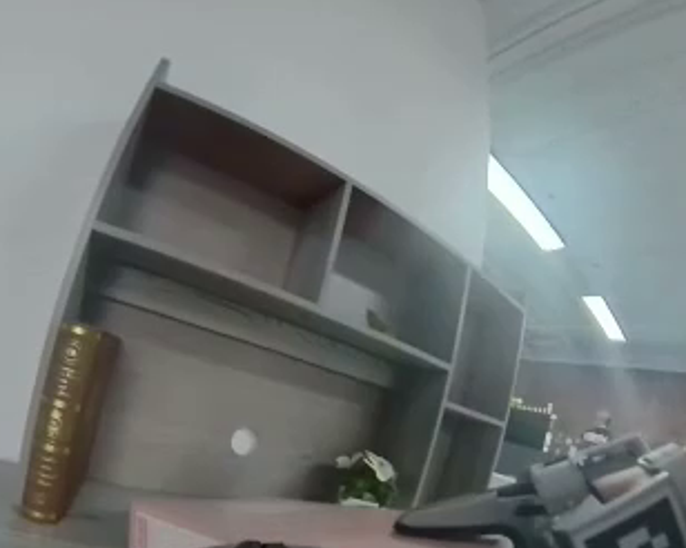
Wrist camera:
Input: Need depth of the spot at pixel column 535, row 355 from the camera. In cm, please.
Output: 467.6 cm.
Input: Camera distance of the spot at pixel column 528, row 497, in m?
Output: 0.163 m.
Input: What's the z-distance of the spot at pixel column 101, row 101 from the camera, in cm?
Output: 46.8 cm.
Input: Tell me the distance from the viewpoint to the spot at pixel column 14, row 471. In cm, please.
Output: 24.9 cm.
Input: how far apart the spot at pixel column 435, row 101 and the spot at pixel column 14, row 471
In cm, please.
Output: 125.3 cm.
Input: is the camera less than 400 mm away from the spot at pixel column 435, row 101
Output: Nope.
